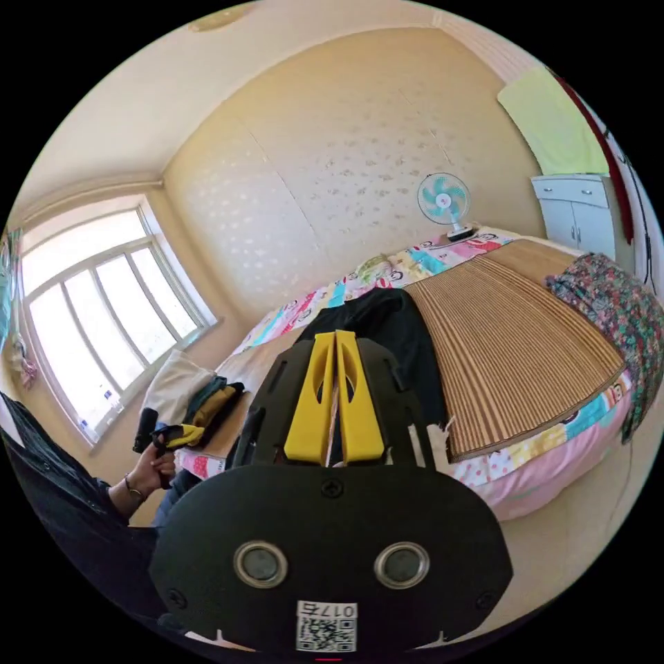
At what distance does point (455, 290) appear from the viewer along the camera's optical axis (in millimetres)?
628

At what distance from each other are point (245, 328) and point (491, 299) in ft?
7.007

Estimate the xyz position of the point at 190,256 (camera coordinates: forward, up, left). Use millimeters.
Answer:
(1649, 872, 1531)

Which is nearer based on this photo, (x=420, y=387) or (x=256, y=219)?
(x=420, y=387)

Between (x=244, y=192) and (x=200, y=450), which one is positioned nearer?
(x=200, y=450)

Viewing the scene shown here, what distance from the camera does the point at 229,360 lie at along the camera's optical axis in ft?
4.384

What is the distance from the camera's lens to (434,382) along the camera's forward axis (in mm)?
383

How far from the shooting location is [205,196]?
4.449 ft

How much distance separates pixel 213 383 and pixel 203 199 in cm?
190.4

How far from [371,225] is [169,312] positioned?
6.741 ft

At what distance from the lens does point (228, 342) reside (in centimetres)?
181.6

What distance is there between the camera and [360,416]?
7.0cm

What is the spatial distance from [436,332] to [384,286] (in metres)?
0.575

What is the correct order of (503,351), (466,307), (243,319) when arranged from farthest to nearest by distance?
(243,319)
(466,307)
(503,351)

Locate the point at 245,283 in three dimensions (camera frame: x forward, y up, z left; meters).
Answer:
(1.811, 0.550, 0.891)

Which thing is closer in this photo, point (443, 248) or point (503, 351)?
point (503, 351)

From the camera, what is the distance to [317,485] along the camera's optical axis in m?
0.045

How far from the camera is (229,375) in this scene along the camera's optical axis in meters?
1.065

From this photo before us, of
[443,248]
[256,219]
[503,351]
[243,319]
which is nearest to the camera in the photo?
[503,351]

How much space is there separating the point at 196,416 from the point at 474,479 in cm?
76.5

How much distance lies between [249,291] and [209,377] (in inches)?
55.72

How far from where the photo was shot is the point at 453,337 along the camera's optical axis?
454 millimetres

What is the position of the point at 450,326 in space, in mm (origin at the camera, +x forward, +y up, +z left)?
(492, 32, -335)
